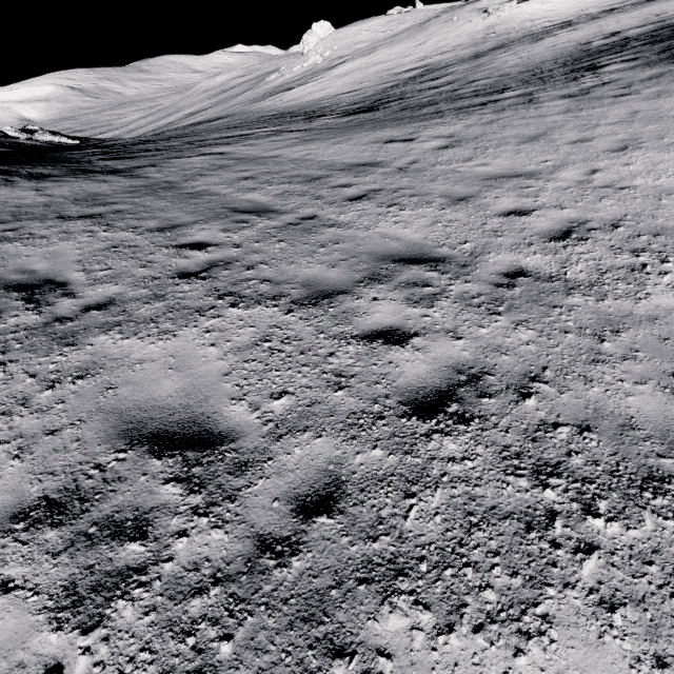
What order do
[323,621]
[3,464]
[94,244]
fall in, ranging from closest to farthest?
[323,621], [3,464], [94,244]

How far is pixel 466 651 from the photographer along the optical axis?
1.85 meters

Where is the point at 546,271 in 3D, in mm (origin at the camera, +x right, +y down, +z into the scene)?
(2973, -936, 4793)

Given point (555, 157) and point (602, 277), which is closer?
point (602, 277)

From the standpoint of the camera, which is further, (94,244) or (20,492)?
(94,244)

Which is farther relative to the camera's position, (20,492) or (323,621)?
(20,492)

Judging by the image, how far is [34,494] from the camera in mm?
2652

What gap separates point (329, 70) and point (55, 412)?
45660 millimetres

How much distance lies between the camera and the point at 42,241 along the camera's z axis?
625cm

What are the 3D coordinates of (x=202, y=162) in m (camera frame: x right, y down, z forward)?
(-4.87, -6.32, 12.23)

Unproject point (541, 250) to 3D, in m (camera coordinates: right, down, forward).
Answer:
(3.13, -1.33, 5.16)

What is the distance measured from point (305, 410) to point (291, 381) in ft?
1.30

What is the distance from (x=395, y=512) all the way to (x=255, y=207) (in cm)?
711

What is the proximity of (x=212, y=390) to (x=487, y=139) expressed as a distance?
10153 mm

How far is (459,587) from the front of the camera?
207 centimetres

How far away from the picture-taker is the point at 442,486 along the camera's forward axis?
2559 mm

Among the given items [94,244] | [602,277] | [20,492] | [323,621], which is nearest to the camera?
[323,621]

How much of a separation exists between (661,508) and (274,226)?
6.51m

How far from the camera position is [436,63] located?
26.6 meters

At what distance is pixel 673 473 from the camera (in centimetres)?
253

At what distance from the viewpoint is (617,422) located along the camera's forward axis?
2.88m

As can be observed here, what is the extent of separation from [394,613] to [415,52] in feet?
138

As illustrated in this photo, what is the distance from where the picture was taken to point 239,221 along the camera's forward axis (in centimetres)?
690
